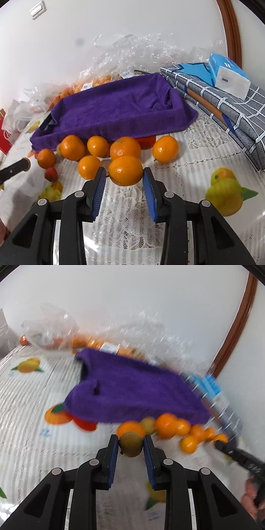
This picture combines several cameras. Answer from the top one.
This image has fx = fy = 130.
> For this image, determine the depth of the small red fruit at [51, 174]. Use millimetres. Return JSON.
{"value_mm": 164}
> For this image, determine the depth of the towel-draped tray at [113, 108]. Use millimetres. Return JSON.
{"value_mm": 288}
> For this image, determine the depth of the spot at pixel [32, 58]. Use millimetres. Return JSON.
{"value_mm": 408}
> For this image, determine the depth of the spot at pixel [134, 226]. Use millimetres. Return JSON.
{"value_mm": 105}
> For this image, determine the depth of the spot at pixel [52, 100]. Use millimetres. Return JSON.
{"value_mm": 405}
